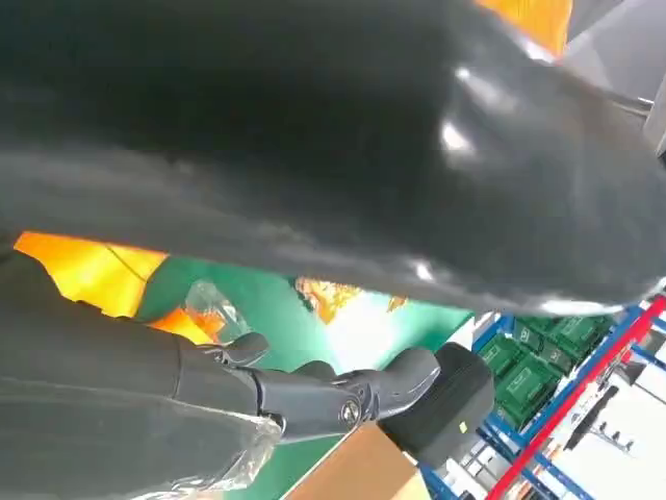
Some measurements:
Find a cardboard box. Give the pixel, then the depth in centimetres. (Use 'null' if it's out of view.)
(360, 470), 74.7 cm
At which pixel can you see the black case, and how far away, in centimetres? (Use 'null' if it's out of view.)
(457, 400), 80.5 cm
